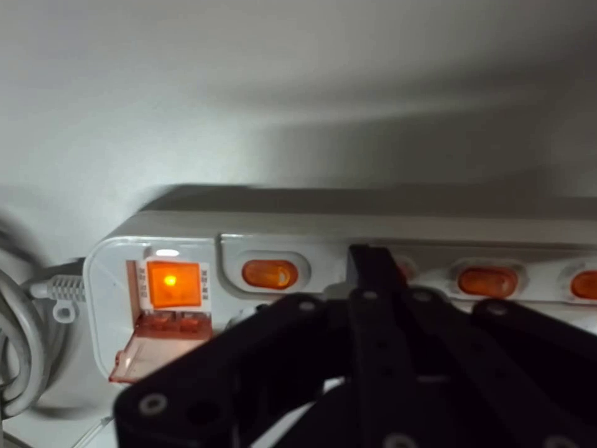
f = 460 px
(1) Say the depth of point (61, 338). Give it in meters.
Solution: 0.235 meters
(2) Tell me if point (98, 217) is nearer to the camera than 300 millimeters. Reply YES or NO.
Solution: YES
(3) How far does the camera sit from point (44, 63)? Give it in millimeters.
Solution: 194 millimeters
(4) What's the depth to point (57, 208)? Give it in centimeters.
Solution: 21.5 centimeters
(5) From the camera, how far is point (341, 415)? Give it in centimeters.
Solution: 8.6 centimeters
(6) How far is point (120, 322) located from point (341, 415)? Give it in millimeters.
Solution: 130 millimeters
